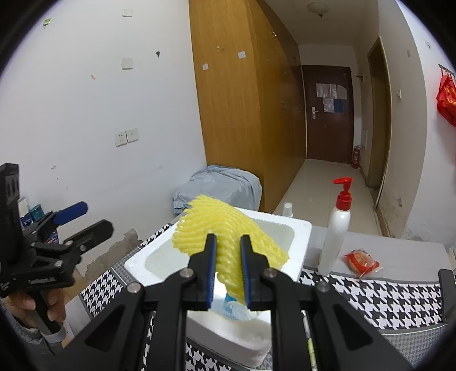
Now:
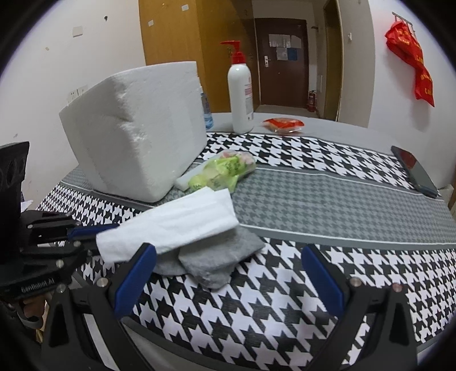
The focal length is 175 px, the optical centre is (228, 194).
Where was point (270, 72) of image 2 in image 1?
[317, 124]
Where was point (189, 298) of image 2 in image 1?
out of view
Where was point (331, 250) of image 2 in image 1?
out of view
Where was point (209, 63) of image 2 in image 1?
[265, 122]
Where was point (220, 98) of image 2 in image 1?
[273, 156]
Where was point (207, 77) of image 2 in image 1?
[263, 138]
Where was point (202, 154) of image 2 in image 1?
hidden
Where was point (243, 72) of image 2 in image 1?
[347, 220]
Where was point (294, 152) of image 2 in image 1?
[367, 305]
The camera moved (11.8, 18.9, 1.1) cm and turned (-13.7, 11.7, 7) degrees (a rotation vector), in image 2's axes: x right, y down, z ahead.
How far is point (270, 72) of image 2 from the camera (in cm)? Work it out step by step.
In image 1: (317, 124)
Lens distortion: too large to triangulate
Depth: about 286.8 cm
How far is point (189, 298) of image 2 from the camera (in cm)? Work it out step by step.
In image 1: out of view, so can't triangulate
Depth: about 12.0 cm
